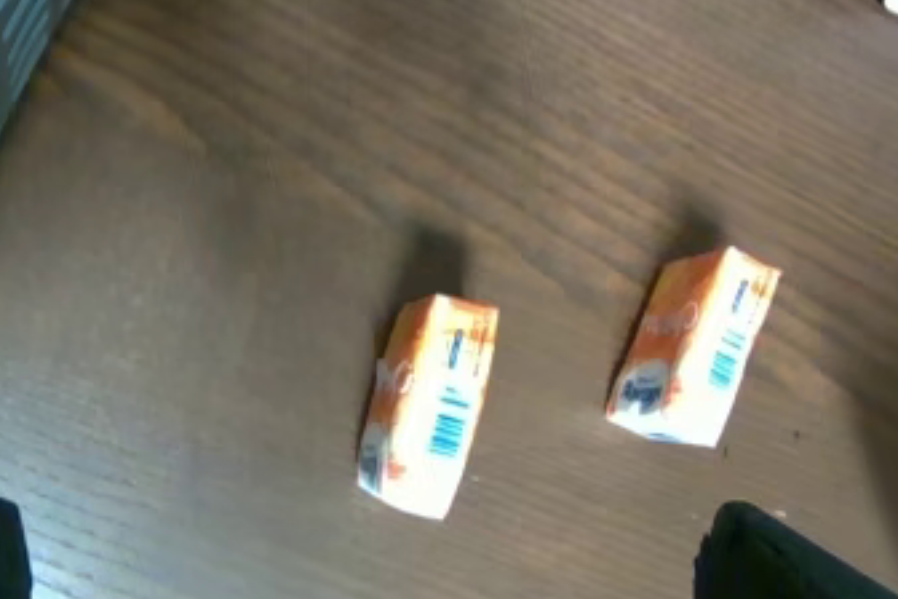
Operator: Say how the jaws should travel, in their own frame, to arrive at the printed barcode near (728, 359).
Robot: 141 millimetres to the right; 112 millimetres down; 204 millimetres forward
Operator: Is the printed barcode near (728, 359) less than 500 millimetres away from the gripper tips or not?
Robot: yes
